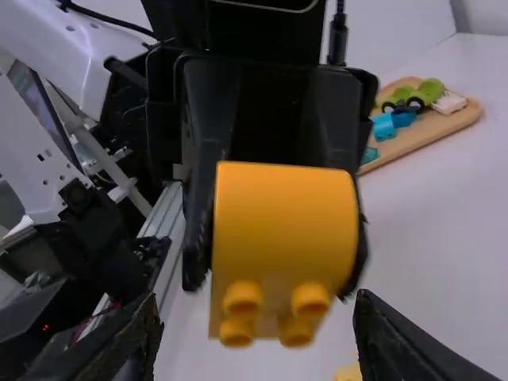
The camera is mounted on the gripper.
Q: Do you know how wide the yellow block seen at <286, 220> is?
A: 3 cm
